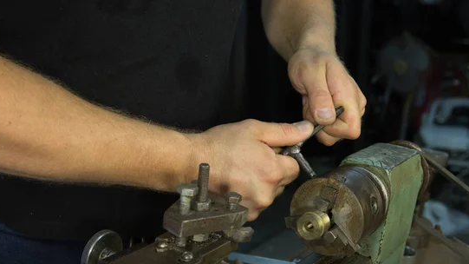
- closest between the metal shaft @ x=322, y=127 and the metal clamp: the metal clamp
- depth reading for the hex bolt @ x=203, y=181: 82.3 cm
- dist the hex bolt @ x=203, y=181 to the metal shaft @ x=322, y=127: 28.6 cm
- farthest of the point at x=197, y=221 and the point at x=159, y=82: the point at x=159, y=82
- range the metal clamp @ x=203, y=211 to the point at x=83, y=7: 32.2 cm
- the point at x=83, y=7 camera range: 97.9 cm
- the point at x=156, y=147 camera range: 91.5 cm
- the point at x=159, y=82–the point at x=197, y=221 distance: 30.5 cm
